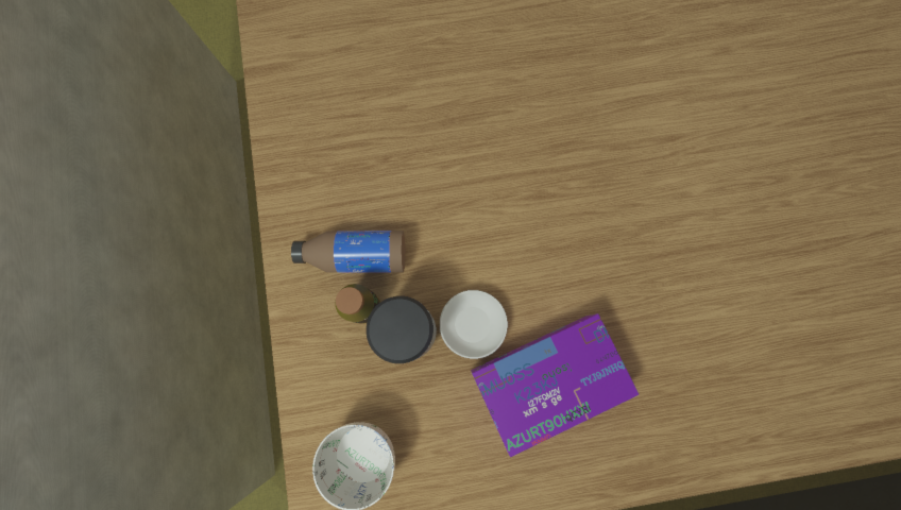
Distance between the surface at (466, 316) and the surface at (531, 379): 120mm
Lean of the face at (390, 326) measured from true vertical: 90°
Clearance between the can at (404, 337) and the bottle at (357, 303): 7mm
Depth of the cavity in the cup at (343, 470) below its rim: 63mm
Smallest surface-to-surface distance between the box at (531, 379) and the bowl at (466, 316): 9mm
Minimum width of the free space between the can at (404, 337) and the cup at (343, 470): 78mm
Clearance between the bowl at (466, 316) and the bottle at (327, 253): 69mm
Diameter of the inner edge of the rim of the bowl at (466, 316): 82mm
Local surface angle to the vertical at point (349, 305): 90°
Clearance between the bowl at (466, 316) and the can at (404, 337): 5mm
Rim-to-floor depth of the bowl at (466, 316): 24mm
